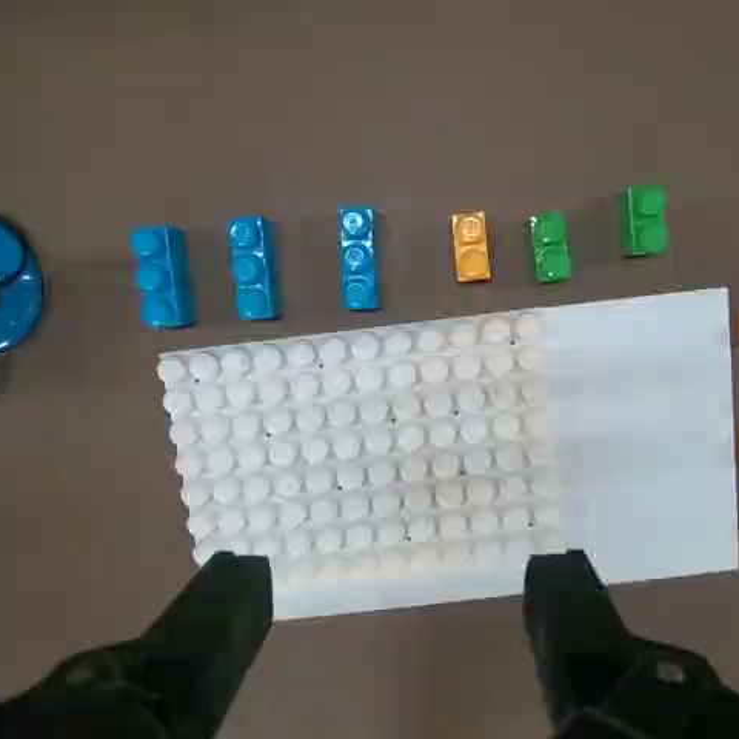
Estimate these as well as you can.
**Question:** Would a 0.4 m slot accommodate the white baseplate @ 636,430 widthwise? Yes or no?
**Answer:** Yes

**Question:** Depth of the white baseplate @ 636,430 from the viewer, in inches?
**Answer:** 24 in

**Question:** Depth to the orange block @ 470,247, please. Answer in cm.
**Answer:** 55 cm

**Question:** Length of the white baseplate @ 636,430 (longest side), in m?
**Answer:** 0.56 m

